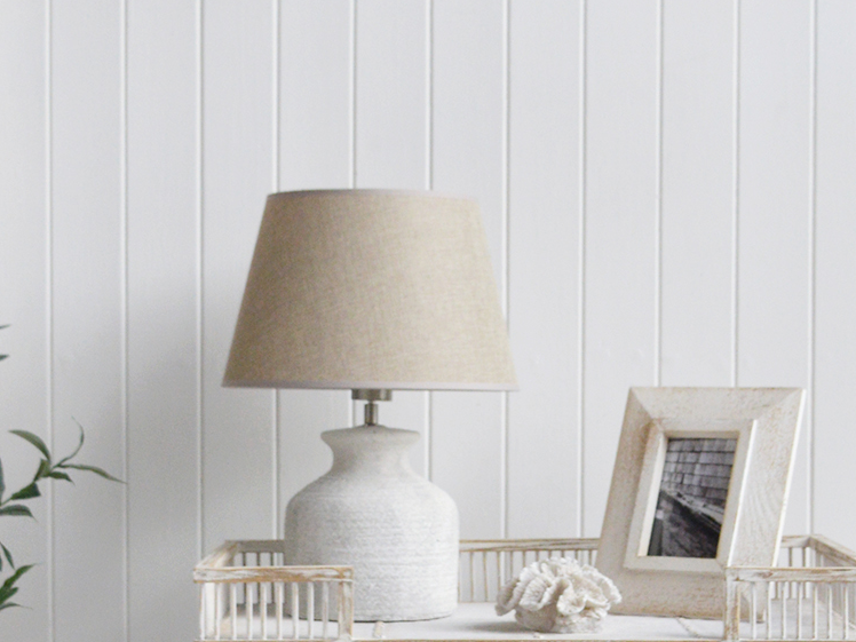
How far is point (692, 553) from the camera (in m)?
1.916
